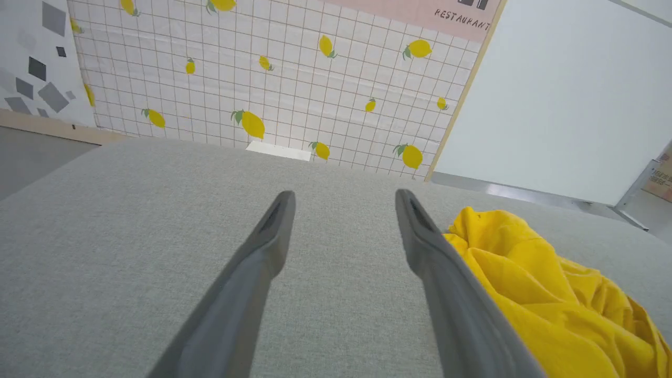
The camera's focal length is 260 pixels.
Prompt: Which is nearer to us in this shot, point column 441, row 34 or the garment at pixel column 552, row 284?
Response: garment at pixel column 552, row 284

Prompt: Which is nearer to us in this shot, point column 537, row 323 or point column 339, row 186?
Response: point column 537, row 323

Prompt: Which is nearer to us in this shot, point column 570, row 358 or point column 200, row 151?
Response: point column 570, row 358

Prompt: Which is nearer to us in this shot, point column 270, row 13 or point column 485, row 104?
Response: point column 270, row 13

Prompt: Measure the garment at pixel column 552, row 284 to point column 485, row 104, straight line. (Unit: centimetres) Digits only.
Response: 103

